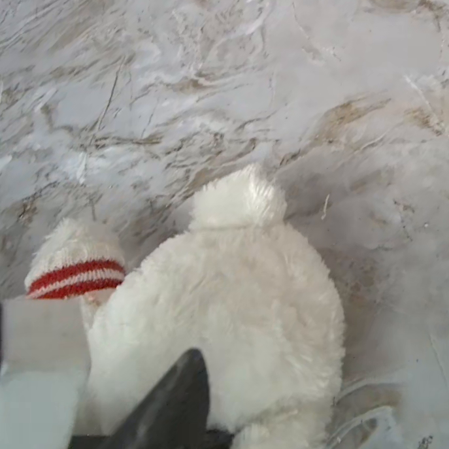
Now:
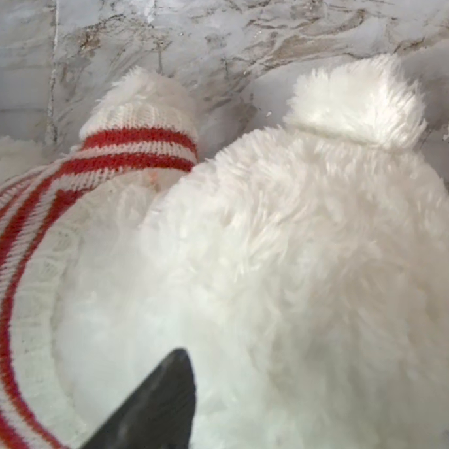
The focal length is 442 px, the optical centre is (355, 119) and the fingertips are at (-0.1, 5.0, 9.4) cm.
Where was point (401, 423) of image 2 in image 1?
[287, 391]
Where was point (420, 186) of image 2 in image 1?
[286, 244]
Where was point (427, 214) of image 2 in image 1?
[292, 260]
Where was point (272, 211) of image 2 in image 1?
[186, 285]
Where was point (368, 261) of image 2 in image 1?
[253, 298]
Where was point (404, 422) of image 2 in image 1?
[289, 390]
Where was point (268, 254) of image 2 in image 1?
[187, 312]
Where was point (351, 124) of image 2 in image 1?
[236, 217]
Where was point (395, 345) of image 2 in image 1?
[277, 344]
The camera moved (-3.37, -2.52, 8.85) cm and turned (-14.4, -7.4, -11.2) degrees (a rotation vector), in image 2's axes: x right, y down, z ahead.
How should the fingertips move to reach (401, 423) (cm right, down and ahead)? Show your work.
Match in image 1: (287, 391)
Lens distortion: small
Corrected for the turn = (287, 391) rotated by (14.4, 7.4, 11.2) degrees = (313, 243)
Disparity in y = 243 - 423 = -180 px
Pixels from centre = 243 - 119 = 124 px
Depth = (focal length × move down - pixels from centre × move ahead) / disparity = (442 × (-2.52) - 124 × 8.85) / (-180) = (-1113.84 - 1097.4) / (-180) = -2211.24 / (-180) = 12.3 cm
Right of the camera ≈ 1.3 cm
Down from the camera ≈ 7.9 cm
Offset = (right, down, depth) - fingertips = (1.3, 7.9, 12.3) - (-0.1, 5.0, 9.4) = (1.4, 2.9, 2.9) cm
If I closed now, would that point be between the fingertips? no
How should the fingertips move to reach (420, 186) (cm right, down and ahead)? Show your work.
Match in image 1: (286, 244)
Lens distortion: small
Corrected for the turn = (286, 244) rotated by (14.4, 7.4, 11.2) degrees = (334, 120)
Disparity in x = 334 - 420 = -86 px
Pixels from centre = 334 - 355 = -21 px
Depth = (focal length × move right - pixels from centre × move ahead) / disparity = (442 × (-3.37) - (-21) × 8.85) / (-86) = (-1489.54 - (-185.85)) / (-86) = -1303.69 / (-86) = 15.2 cm
Right of the camera ≈ 2.2 cm
Down from the camera ≈ 2.1 cm
Offset = (right, down, depth) - fingertips = (2.2, 2.1, 15.2) - (-0.1, 5.0, 9.4) = (2.3, -2.9, 5.8) cm
If I closed now, would that point be between the fingertips? no
